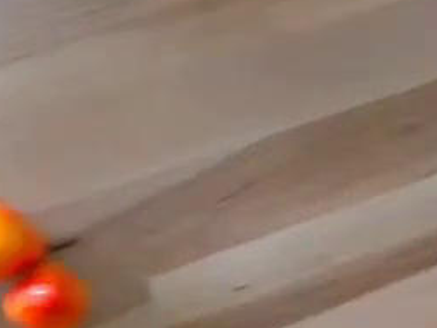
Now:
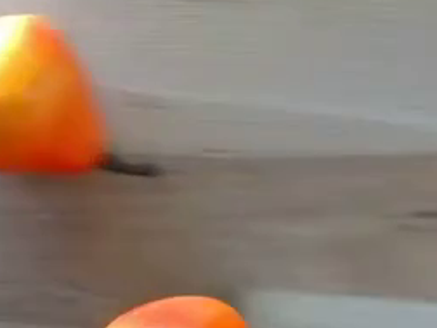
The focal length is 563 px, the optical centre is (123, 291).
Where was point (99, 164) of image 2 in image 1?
[49, 250]
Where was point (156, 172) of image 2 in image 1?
[77, 241]
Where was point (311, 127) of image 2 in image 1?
[144, 182]
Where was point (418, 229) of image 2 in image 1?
[223, 207]
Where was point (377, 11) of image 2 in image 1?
[151, 108]
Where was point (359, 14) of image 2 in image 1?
[143, 114]
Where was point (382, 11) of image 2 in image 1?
[153, 107]
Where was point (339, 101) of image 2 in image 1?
[152, 162]
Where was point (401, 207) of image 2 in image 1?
[209, 200]
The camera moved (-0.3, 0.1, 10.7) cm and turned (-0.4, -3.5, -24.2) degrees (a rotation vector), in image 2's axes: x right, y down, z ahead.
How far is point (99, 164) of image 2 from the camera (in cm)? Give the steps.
In image 1: (49, 250)
Lens distortion: small
Corrected for the turn = (49, 250) rotated by (0.4, 3.5, 24.2) degrees = (107, 227)
Disparity in y = 227 - 164 = 63 px
Pixels from centre = 227 - 291 = -64 px
Depth = (focal length * move down - pixels from centre * move ahead) / disparity = (563 * 0.1 - (-64) * 10.7) / 63 = (56.3 - (-684.8)) / 63 = 741.1 / 63 = 11.8 cm
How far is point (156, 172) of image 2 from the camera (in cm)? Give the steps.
In image 1: (77, 241)
Lens distortion: small
Corrected for the turn = (77, 241) rotated by (0.4, 3.5, 24.2) degrees = (136, 230)
Disparity in y = 230 - 172 = 58 px
Pixels from centre = 230 - 291 = -61 px
Depth = (focal length * move down - pixels from centre * move ahead) / disparity = (563 * 0.1 - (-61) * 10.7) / 58 = (56.3 - (-652.7)) / 58 = 709 / 58 = 12.2 cm
